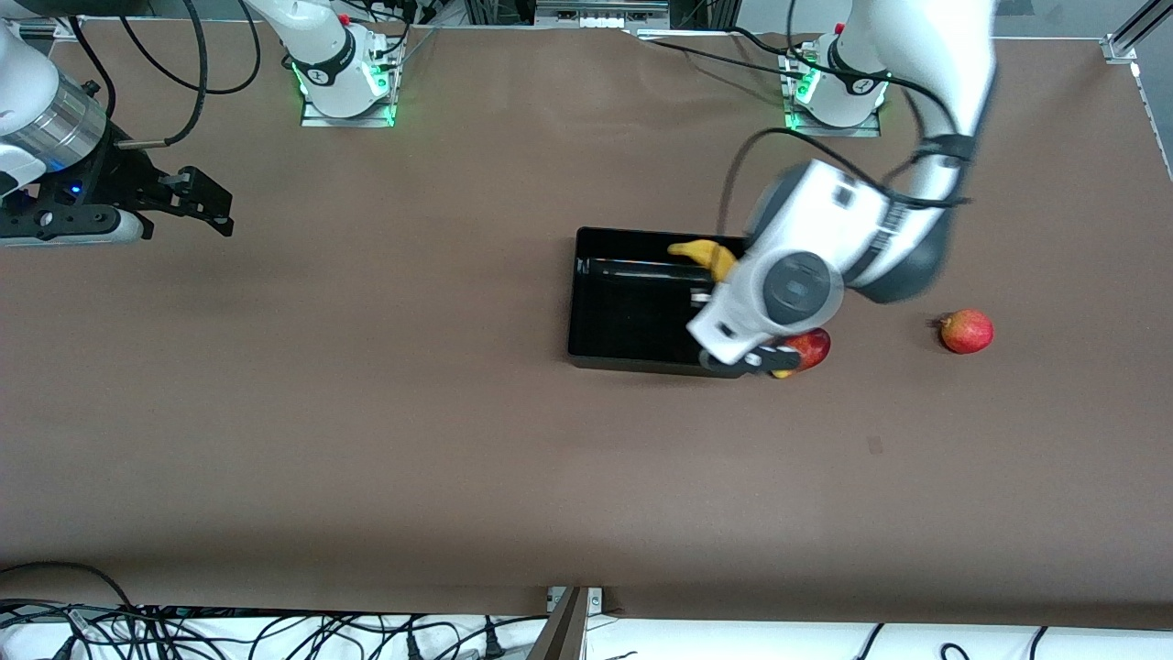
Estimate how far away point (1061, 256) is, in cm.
116.3
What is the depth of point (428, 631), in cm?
95.7
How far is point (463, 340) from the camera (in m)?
1.106
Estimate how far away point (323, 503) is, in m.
1.011
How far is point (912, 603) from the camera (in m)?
0.963
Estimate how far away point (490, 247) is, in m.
1.168
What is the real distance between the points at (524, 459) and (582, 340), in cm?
23.8
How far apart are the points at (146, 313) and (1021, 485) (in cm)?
160.6
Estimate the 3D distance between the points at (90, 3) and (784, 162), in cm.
110.6
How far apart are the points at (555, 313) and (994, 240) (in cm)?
87.3
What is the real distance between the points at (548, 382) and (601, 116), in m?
0.579
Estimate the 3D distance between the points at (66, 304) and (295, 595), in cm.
71.8
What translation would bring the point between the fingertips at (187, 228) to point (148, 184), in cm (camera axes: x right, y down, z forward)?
3.1, -2.6, -10.2
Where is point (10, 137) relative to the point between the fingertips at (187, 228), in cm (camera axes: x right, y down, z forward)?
1.4, -3.2, -22.5
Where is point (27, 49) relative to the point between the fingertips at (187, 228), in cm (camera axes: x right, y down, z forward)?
3.1, -9.8, -22.8
